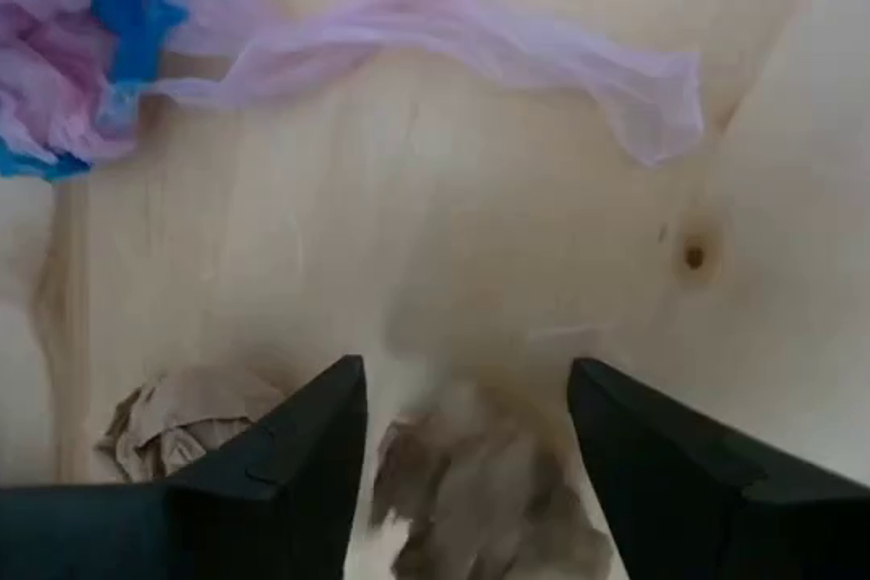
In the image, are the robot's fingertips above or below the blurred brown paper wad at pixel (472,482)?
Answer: above
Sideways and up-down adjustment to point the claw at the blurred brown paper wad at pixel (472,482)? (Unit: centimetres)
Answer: left: 0 centimetres, down: 2 centimetres
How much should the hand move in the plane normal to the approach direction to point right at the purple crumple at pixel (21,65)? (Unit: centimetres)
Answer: left: 9 centimetres, up: 6 centimetres
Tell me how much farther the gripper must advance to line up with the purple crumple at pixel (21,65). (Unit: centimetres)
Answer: about 2 centimetres
